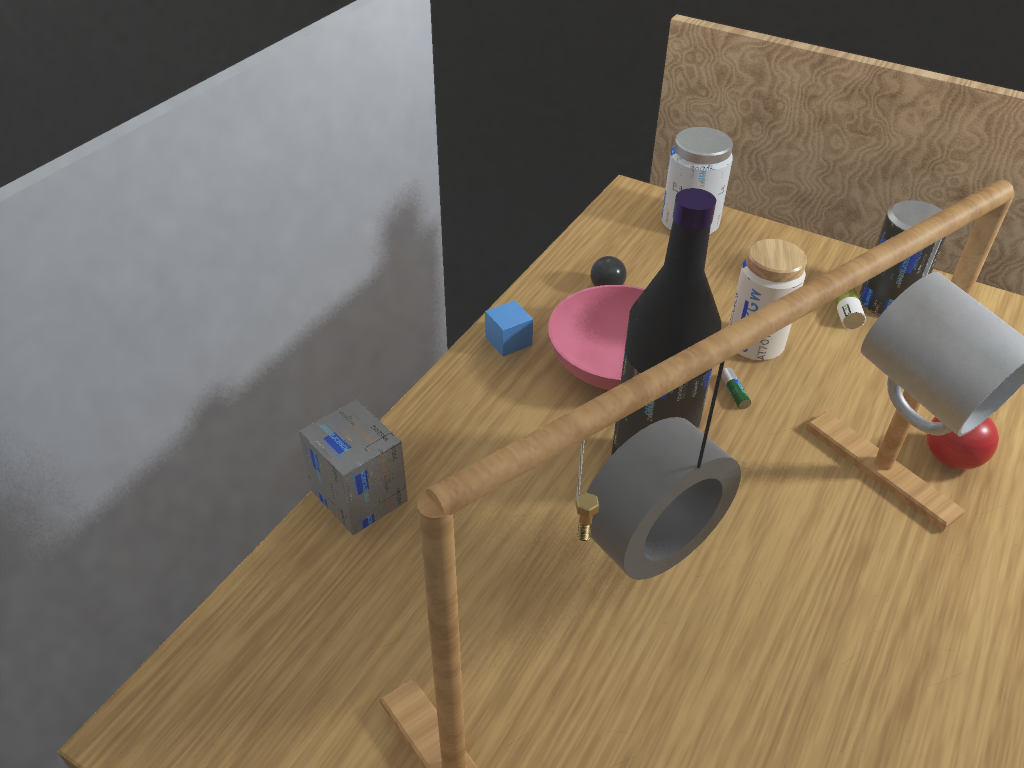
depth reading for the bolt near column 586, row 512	531 millimeters
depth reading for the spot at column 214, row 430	1208 millimeters
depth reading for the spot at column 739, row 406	938 millimeters
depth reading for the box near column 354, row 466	770 millimeters
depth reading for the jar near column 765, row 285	926 millimeters
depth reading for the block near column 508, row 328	974 millimeters
